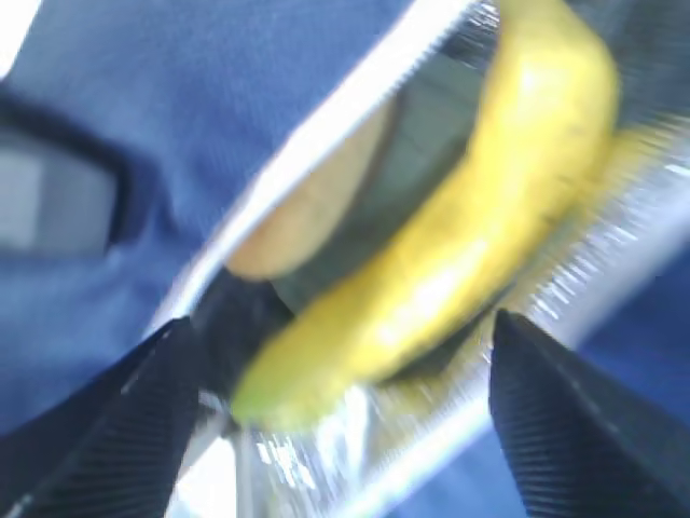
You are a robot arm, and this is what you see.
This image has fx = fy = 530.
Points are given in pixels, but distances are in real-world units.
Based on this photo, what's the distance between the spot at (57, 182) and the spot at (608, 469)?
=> 10.6 cm.
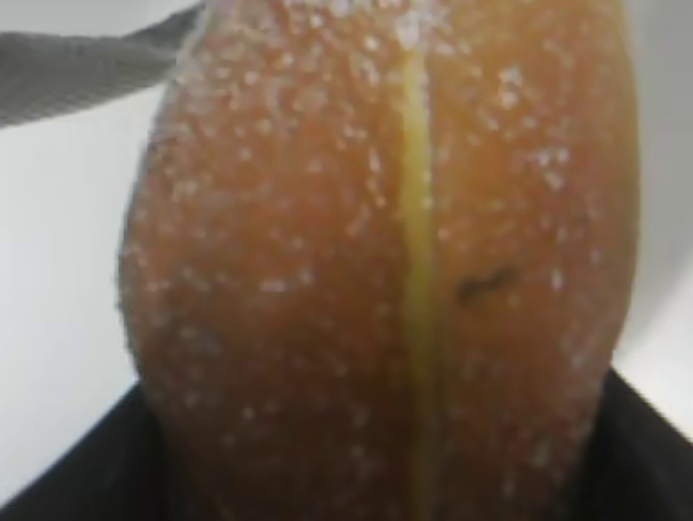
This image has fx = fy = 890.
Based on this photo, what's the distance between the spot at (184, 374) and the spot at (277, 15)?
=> 3.5 cm.
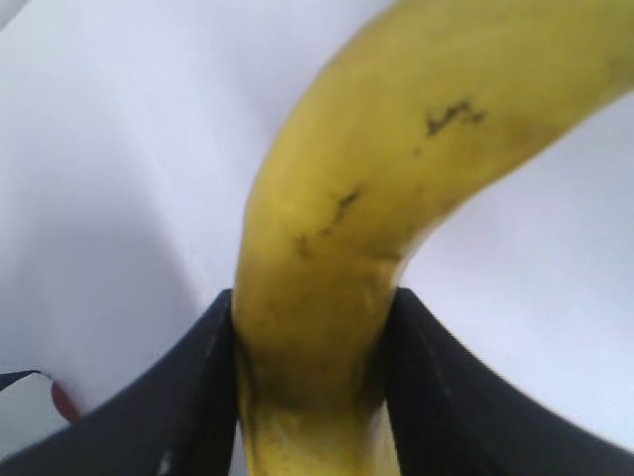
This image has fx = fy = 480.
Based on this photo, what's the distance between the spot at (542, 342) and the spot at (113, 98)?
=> 22.4 cm.
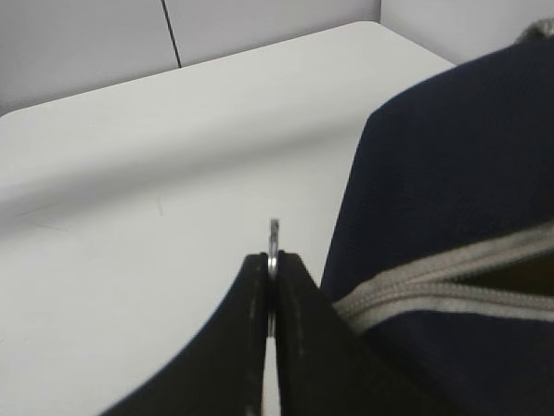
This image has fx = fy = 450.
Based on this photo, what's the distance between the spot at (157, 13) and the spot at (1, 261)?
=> 42.9 cm.
